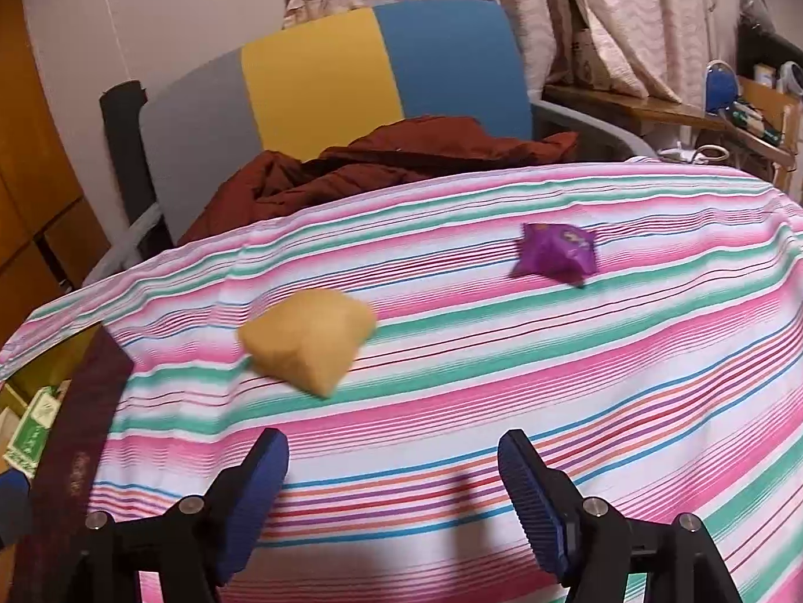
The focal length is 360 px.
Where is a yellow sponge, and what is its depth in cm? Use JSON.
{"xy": [305, 343], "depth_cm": 18.4}
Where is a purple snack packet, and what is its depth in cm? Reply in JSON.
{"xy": [559, 251], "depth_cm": 22.5}
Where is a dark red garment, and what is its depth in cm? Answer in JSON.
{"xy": [424, 147], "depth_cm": 49.5}
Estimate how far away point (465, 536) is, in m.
0.128
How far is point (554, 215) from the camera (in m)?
0.303
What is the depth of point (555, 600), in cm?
9.9
